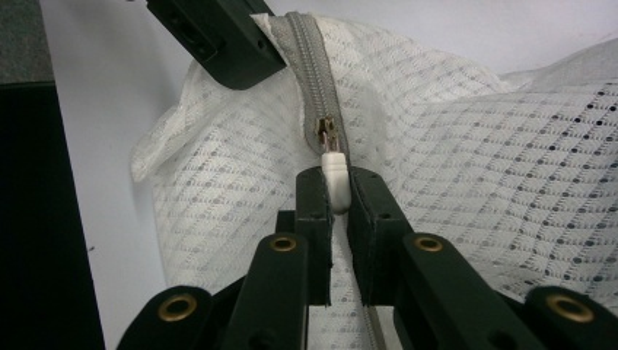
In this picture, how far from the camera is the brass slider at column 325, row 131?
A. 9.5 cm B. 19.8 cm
A. 9.5 cm
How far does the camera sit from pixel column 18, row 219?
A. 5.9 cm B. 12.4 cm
B. 12.4 cm
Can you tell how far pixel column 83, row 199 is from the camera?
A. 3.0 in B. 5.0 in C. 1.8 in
B. 5.0 in
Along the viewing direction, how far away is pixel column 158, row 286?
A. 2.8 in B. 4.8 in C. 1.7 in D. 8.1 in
B. 4.8 in
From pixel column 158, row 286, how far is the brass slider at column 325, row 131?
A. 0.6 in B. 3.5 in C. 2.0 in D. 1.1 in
B. 3.5 in
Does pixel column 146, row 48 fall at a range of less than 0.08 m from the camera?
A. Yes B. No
B. No
